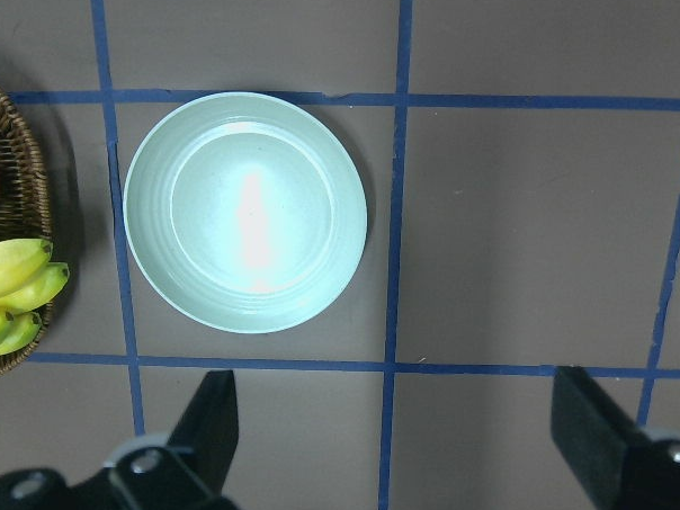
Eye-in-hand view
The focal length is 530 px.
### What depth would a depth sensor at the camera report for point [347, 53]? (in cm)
41 centimetres

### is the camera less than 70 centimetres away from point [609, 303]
Yes

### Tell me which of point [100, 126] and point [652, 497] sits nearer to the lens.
Point [652, 497]

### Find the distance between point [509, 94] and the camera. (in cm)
41 centimetres

